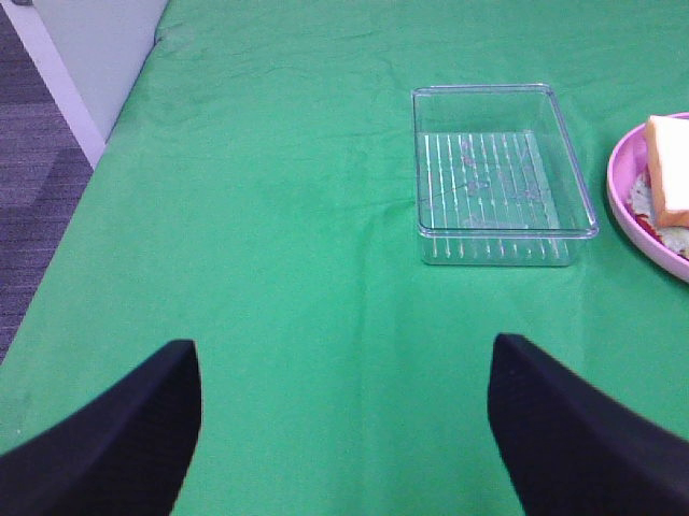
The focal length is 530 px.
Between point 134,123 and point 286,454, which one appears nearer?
point 286,454

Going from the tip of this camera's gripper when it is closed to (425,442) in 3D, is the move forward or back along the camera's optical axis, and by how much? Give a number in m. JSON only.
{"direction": "forward", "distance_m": 0.226}

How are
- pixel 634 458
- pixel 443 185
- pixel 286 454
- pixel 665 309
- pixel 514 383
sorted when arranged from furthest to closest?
pixel 443 185
pixel 665 309
pixel 286 454
pixel 514 383
pixel 634 458

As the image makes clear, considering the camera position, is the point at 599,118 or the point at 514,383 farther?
the point at 599,118

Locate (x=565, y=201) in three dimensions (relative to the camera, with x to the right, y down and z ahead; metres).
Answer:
(0.189, -0.028, 0.452)

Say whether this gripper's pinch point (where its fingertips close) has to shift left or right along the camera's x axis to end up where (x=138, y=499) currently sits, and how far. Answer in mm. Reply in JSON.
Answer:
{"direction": "left", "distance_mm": 33}

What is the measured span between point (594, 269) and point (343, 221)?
0.688 feet

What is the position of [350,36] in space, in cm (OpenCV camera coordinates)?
(1.0, -25.6, 68.6)

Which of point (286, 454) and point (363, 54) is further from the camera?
point (363, 54)

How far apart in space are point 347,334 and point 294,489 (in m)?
0.112

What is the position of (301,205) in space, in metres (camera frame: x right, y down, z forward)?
(-0.037, -0.027, 0.491)

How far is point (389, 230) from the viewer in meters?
0.466

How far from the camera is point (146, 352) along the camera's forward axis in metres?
0.400

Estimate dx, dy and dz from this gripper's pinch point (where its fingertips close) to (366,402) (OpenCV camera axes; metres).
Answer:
(0.017, 0.084, 0.245)

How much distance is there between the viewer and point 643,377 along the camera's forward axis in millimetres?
368

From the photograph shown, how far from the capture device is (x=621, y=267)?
42.8cm

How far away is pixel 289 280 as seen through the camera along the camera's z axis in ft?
1.431

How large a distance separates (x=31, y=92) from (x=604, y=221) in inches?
81.96

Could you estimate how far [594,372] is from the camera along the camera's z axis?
37.2 cm

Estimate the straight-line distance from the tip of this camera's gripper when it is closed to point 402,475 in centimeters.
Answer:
24.7

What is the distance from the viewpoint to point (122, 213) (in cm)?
49.6

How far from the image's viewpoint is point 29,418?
370mm

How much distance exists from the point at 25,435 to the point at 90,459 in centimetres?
35.8

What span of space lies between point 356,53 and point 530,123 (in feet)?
0.779

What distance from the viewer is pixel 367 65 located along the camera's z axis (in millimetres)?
639

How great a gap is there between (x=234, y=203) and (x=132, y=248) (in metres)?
0.097

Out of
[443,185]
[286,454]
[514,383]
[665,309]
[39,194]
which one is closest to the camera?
[514,383]
